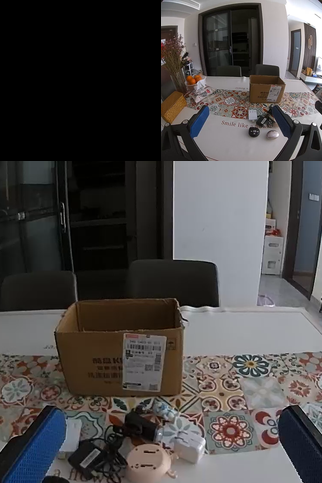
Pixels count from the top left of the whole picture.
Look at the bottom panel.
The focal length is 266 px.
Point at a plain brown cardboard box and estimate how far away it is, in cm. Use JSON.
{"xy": [99, 373], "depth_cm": 49.2}
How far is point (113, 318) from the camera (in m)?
0.58
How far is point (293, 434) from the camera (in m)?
0.10
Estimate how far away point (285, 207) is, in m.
3.37
